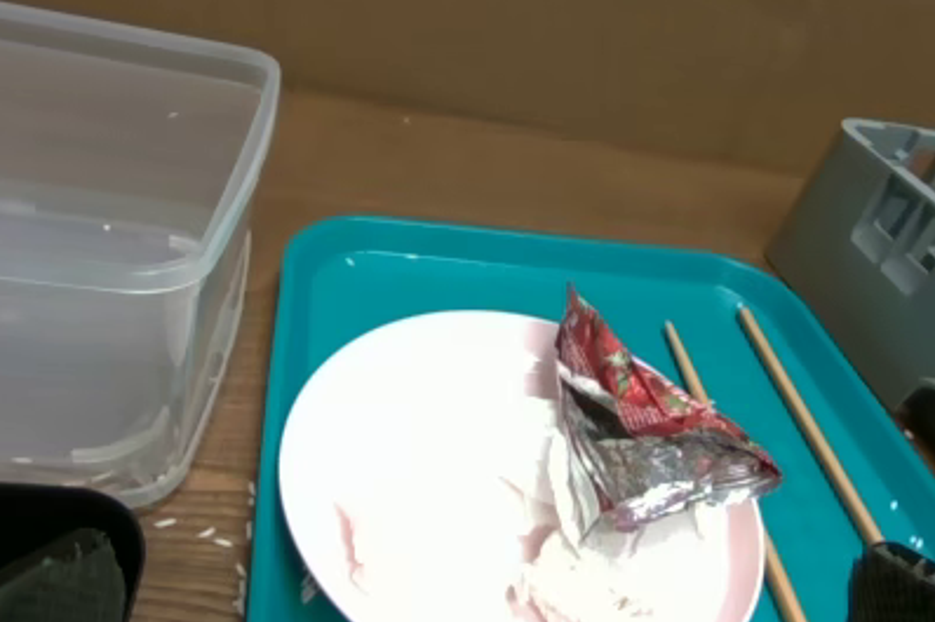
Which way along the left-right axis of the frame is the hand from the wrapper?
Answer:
left
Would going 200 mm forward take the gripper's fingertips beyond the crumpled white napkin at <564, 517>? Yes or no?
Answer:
yes
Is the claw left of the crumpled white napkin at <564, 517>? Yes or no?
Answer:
yes
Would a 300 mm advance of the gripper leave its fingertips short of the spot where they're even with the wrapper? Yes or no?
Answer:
no
